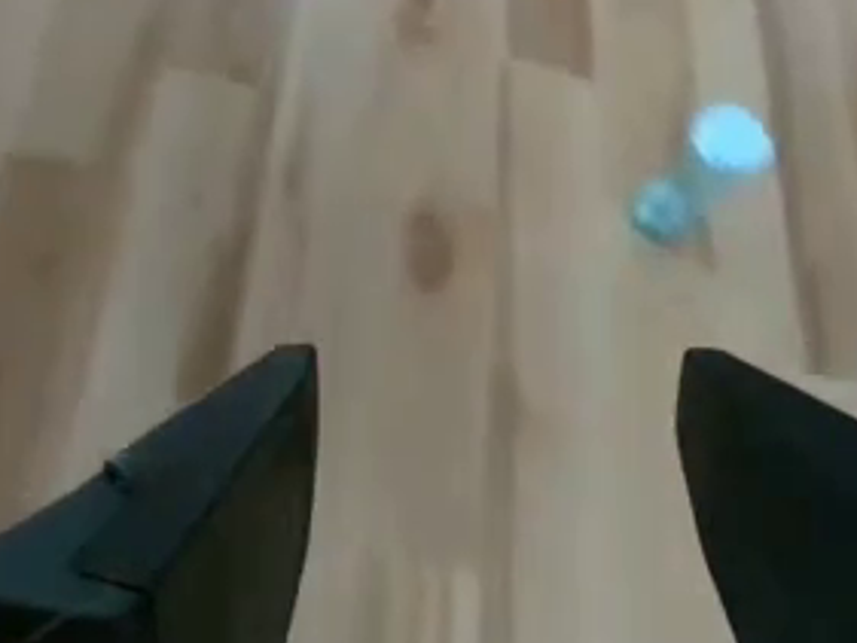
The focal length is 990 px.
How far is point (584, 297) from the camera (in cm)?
37.3
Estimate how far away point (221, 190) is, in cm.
35.0
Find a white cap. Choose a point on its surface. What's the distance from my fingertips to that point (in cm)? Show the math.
Where the fingertips would meet: pixel (519, 398), depth ≈ 11.0 cm
White cap: pixel (730, 135), depth ≈ 35.2 cm
Ahead = object depth − fingertip depth = 35.2 − 11.0 = 24.2 cm
Right of the fingertips ≈ 9.8 cm
Down from the fingertips ≈ -5.1 cm
Total distance = √(ahead² + right² + down²) = √(24.2² + 9.8² + (-5.1)²) = 26.6 cm
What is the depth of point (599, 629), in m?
0.31
